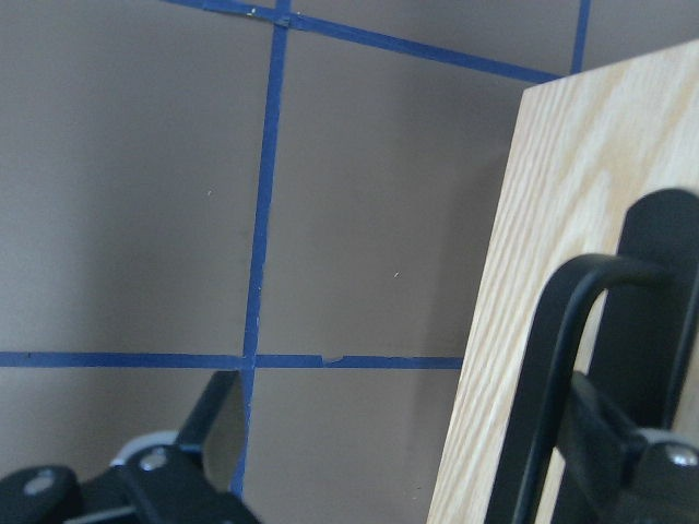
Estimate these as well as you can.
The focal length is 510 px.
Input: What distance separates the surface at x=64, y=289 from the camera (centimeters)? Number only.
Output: 32.3
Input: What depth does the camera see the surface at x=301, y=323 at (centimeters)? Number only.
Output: 37.2
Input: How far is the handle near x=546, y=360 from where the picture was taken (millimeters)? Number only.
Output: 135
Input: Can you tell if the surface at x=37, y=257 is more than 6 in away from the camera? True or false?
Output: True.
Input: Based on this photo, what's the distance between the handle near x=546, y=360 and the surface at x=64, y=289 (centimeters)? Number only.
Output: 30.2
